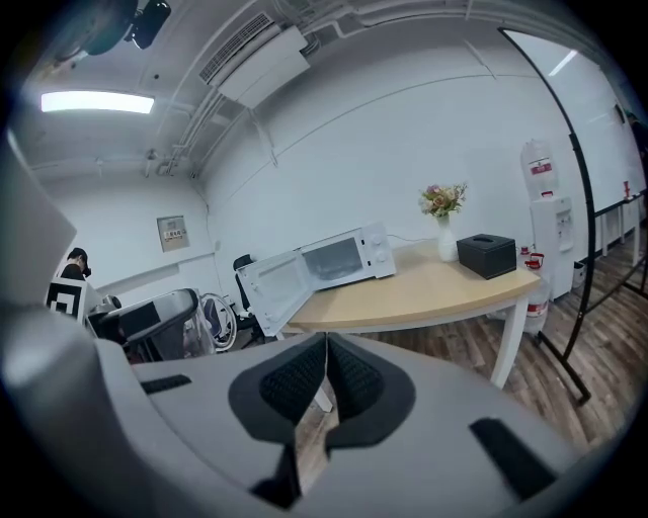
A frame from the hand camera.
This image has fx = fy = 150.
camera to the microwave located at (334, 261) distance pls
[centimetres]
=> 81.4 cm
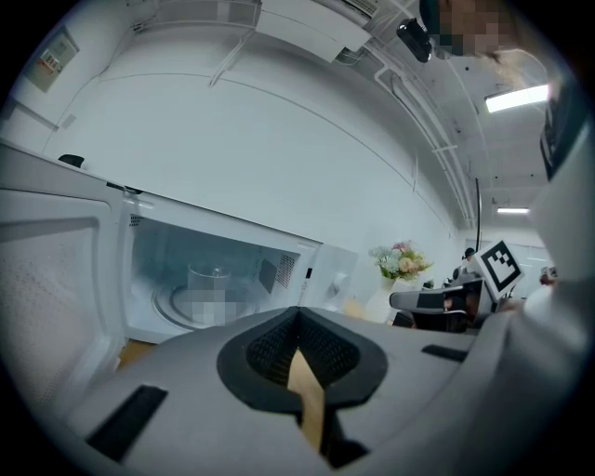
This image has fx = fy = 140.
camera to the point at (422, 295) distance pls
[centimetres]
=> 13.5 cm
